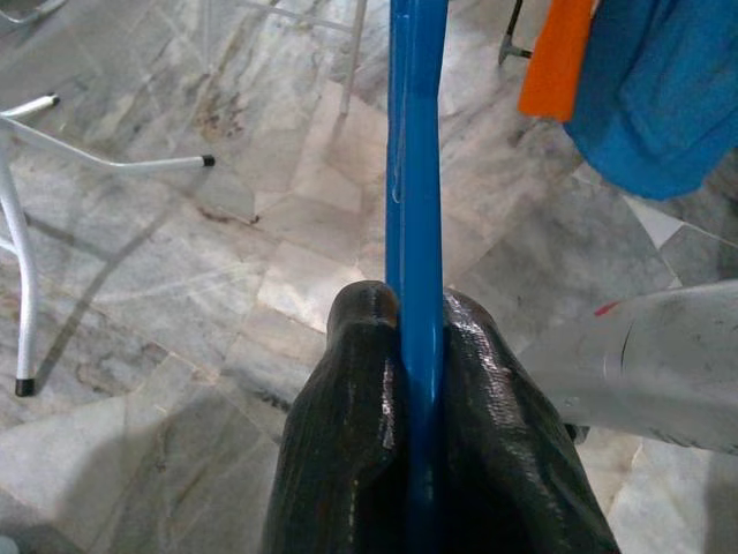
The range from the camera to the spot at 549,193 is 1.04 m.
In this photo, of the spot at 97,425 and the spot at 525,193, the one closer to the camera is the spot at 97,425.
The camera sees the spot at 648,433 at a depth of 0.29 m.
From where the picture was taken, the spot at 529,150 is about 1.11 m away.
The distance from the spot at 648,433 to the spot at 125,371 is 0.81 m.
